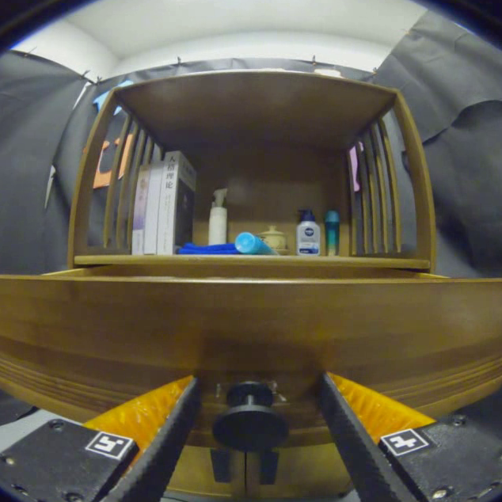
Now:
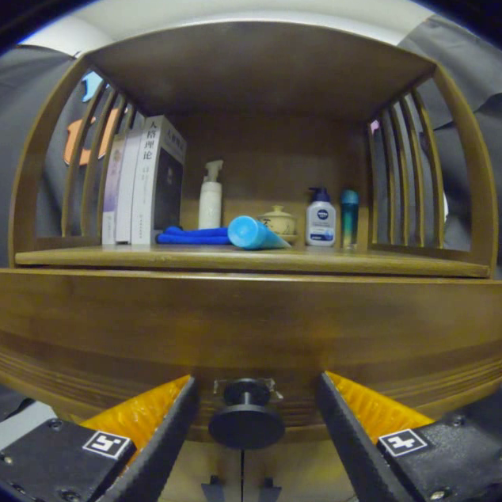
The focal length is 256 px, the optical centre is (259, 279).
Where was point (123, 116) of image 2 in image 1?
[145, 148]
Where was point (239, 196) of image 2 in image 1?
[241, 219]
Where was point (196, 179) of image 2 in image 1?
[206, 204]
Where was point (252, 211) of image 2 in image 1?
[252, 229]
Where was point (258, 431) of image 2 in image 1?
moved
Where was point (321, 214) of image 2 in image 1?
[308, 231]
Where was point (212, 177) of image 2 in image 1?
[219, 203]
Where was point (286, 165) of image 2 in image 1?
[279, 191]
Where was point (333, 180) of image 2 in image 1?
[318, 203]
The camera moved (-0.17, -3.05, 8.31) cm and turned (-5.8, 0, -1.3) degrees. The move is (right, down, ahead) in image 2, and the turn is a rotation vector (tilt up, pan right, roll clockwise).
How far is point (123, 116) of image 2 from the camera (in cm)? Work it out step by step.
Same point in image 1: (145, 148)
Lens distortion: too large to triangulate
Depth ~ 34.7 cm
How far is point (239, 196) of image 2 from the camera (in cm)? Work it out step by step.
Same point in image 1: (241, 219)
Lens distortion: too large to triangulate
Depth ~ 51.6 cm
